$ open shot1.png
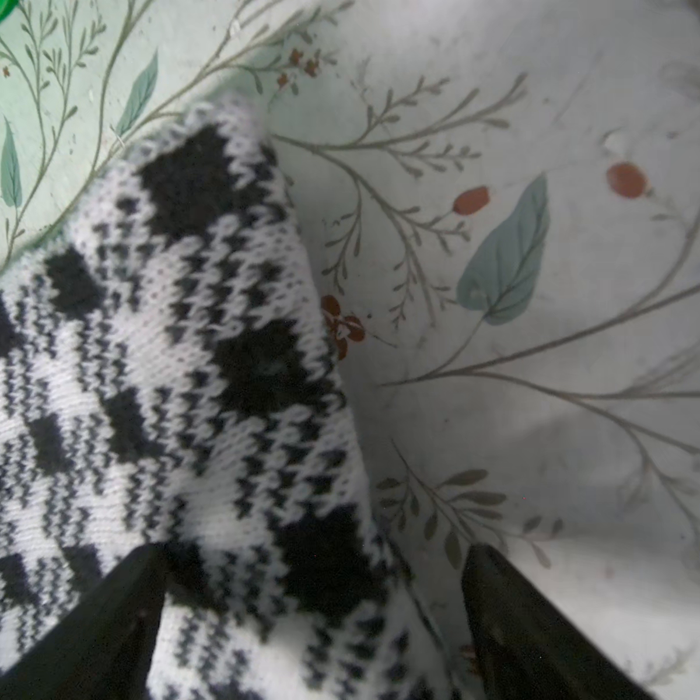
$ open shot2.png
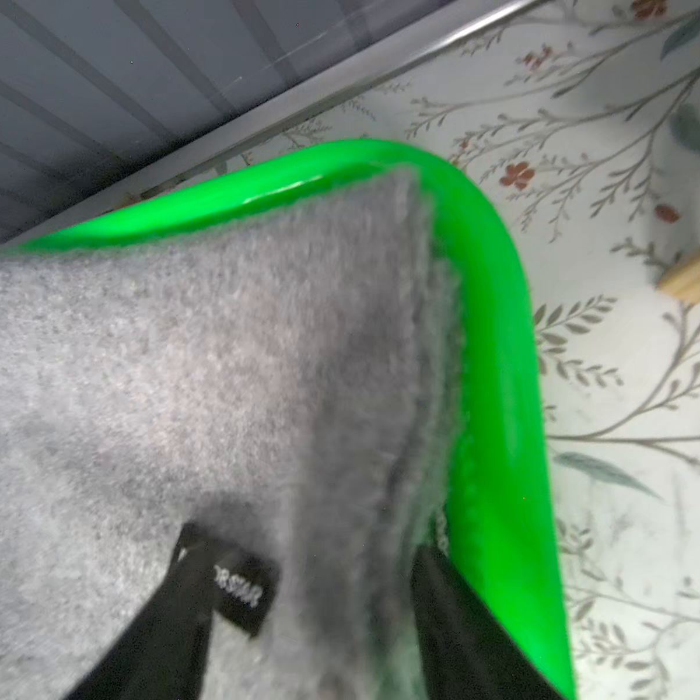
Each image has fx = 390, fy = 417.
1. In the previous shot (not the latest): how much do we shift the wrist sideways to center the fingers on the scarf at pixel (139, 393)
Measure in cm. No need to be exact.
Looks like 5 cm to the left.
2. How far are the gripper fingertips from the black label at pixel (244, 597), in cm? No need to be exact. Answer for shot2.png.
Around 6 cm to the black label at pixel (244, 597).
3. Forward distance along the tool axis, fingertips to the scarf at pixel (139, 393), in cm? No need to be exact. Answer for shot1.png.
2 cm or so.
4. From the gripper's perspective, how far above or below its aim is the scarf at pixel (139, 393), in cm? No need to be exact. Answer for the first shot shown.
Should be 3 cm up.
